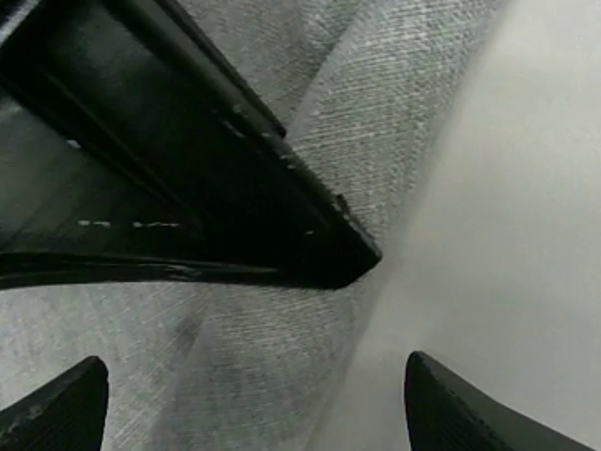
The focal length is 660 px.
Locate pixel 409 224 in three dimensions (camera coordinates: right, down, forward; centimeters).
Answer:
(2.5, 0.0, 15.1)

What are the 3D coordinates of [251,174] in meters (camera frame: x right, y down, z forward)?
(-0.009, -0.009, 0.123)

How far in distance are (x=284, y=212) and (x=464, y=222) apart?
0.042 m

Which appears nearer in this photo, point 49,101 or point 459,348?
point 49,101

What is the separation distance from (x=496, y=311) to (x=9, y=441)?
0.100m

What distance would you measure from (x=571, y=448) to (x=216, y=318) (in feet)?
0.315

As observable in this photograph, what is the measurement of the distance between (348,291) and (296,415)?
0.036 m

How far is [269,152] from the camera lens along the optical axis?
0.399 feet

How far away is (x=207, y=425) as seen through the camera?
166 millimetres

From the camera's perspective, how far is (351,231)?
0.133m

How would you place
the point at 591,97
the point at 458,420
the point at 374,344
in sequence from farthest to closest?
the point at 374,344
the point at 591,97
the point at 458,420

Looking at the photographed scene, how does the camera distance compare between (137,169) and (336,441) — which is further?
(336,441)

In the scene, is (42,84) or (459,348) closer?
(42,84)

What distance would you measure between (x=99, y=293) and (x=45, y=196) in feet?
0.289

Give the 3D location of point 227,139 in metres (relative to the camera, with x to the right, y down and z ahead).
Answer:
(-0.013, -0.015, 0.119)

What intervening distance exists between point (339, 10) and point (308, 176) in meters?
0.051

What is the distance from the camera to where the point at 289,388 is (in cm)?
15.8

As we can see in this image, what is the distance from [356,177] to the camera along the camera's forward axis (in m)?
0.144

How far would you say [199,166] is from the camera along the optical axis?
12.0cm

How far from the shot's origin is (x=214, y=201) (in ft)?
0.407

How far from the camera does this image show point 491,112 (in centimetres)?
14.2

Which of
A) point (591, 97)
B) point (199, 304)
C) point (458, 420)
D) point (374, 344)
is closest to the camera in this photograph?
point (458, 420)

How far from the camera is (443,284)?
0.148 meters
